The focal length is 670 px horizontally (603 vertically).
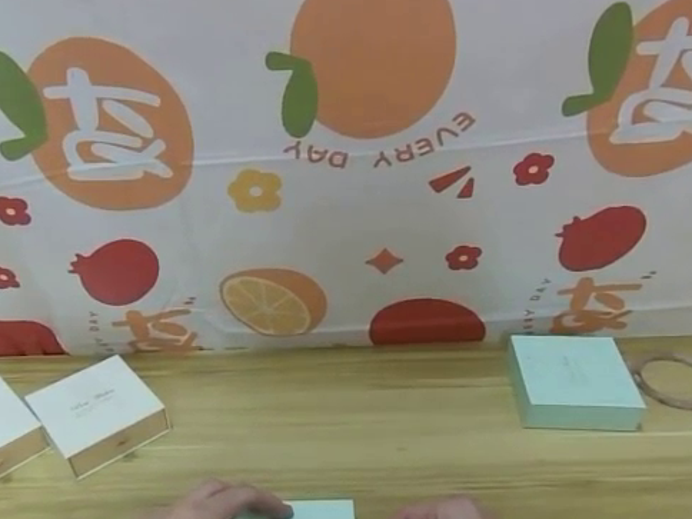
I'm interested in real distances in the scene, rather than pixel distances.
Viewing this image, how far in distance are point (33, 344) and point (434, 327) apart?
396 millimetres

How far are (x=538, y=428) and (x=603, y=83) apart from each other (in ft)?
1.035

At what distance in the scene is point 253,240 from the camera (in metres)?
0.566

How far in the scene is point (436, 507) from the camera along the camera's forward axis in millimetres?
443

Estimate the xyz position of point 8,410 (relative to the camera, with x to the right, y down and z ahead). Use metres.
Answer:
(-0.284, 0.141, 0.537)

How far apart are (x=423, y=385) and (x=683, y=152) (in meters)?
0.303

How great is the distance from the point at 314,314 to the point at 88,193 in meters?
0.239

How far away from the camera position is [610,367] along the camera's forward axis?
62.6cm

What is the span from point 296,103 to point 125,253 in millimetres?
210

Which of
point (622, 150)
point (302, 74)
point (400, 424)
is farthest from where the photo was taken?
point (400, 424)

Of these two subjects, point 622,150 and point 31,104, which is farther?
point 622,150

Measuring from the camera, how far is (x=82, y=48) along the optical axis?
0.443 meters

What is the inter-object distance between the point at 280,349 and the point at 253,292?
97 millimetres

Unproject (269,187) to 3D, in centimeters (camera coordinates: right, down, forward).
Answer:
(-6.1, -6.3, 52.6)

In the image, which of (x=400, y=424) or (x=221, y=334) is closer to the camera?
(x=400, y=424)

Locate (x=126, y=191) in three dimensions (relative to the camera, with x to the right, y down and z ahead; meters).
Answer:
(-0.175, -0.061, 0.522)

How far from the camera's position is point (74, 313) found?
0.599m

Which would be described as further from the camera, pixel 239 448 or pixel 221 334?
pixel 221 334

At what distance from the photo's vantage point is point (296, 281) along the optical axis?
602 millimetres

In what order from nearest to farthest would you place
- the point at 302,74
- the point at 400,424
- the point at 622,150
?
the point at 302,74 < the point at 622,150 < the point at 400,424

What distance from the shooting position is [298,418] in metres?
0.593

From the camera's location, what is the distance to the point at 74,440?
516 mm

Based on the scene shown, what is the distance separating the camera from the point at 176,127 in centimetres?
48.6
